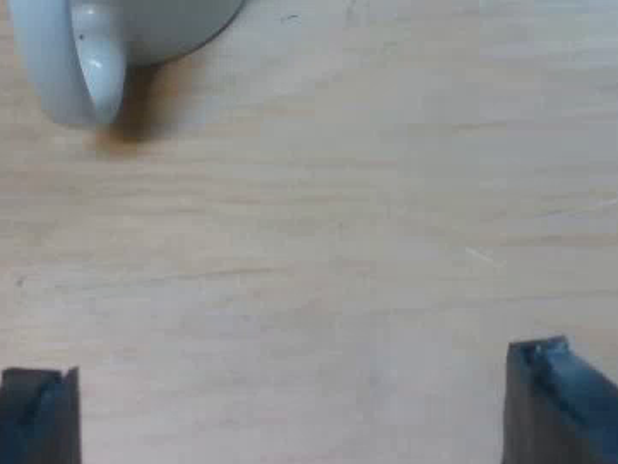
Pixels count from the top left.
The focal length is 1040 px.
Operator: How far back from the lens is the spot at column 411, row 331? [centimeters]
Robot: I'd estimate 30 centimeters.
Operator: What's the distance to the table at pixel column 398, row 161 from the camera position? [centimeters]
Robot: Roughly 32 centimeters.
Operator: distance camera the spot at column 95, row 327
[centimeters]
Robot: Maybe 30 centimeters.
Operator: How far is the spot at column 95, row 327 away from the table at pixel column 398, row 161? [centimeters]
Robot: My estimate is 10 centimeters.
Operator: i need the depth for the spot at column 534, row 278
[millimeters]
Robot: Roughly 301 millimeters from the viewpoint.
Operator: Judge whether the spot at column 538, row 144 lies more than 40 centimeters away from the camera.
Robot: No
